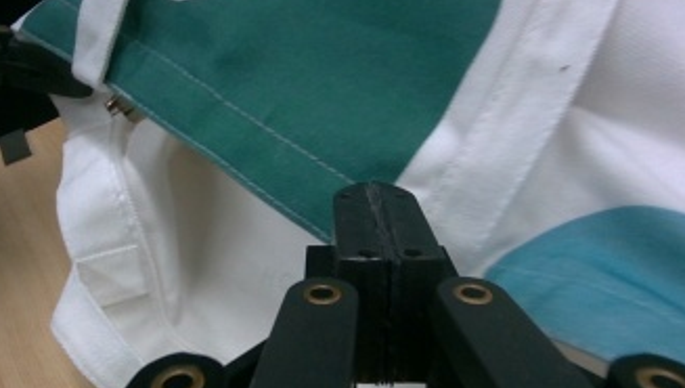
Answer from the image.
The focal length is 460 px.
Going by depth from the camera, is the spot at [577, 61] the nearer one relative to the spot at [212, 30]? Yep
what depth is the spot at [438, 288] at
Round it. Approx. 7 cm
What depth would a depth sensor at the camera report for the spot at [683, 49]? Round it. Approx. 15 cm
